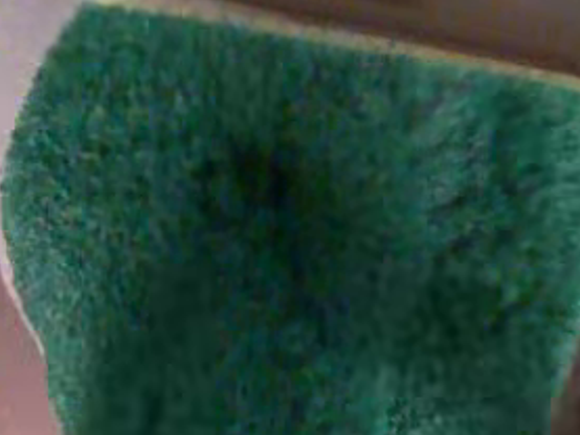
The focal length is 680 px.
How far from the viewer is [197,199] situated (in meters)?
0.075

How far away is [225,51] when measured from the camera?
7.1 centimetres

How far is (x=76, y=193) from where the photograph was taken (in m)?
0.075

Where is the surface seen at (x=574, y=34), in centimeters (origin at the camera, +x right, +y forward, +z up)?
(3.9, 9.2, 2.5)

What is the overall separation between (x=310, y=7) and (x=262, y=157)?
3.1cm

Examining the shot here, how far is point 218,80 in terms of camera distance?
7.2cm

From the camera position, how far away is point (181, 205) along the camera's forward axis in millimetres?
75

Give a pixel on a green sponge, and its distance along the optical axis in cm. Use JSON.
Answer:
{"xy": [331, 281], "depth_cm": 7.6}

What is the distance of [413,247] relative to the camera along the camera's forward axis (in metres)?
0.074

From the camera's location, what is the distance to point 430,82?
0.070m

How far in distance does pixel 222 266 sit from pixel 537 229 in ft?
0.114

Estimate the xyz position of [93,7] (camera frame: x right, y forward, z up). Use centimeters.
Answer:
(-2.0, 7.1, 2.1)

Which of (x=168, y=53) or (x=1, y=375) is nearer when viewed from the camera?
(x=168, y=53)

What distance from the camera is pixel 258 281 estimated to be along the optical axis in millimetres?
76

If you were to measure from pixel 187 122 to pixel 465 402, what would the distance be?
0.044 m

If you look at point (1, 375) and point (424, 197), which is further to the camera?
point (1, 375)

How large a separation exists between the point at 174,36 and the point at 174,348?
0.034 metres

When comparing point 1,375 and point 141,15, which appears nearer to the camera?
point 141,15
